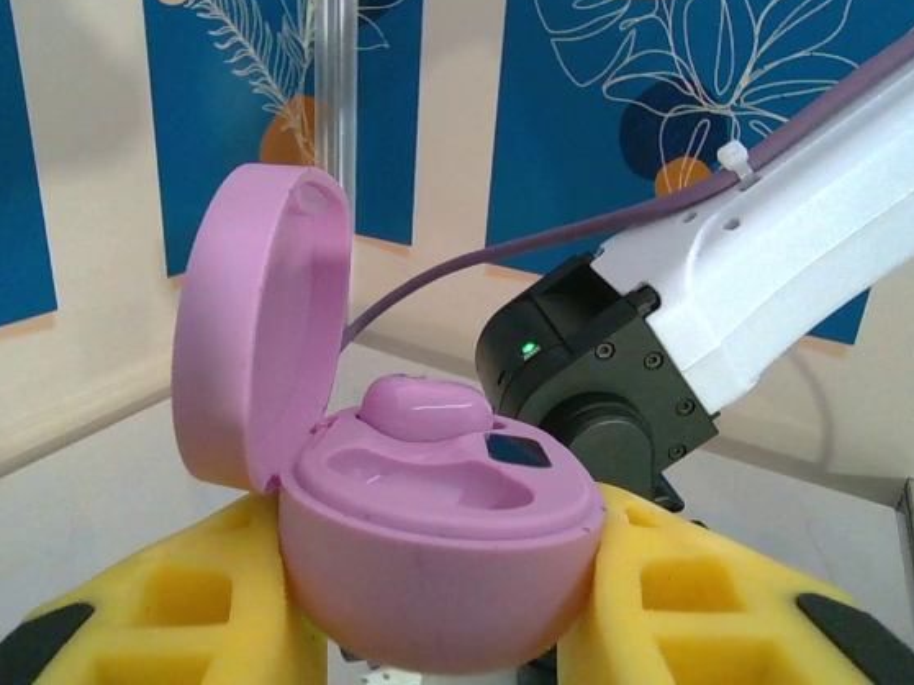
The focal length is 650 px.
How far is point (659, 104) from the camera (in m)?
0.679
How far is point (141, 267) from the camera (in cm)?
68.6
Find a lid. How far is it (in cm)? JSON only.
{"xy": [244, 402], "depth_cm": 7.5}
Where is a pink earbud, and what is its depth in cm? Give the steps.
Location: (405, 407)
Edge pixels: (362, 403), (494, 419)
Size in pixels = √((494 - 362)² + (419 - 403)²) = 133 px
Physical size ≈ 1.9 cm
Distance from the camera = focal length × physical size / size in pixels = 650 × 1.9 / 133 = 9.3 cm
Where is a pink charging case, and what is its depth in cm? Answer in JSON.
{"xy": [441, 525], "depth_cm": 6.7}
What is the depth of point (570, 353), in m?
0.212
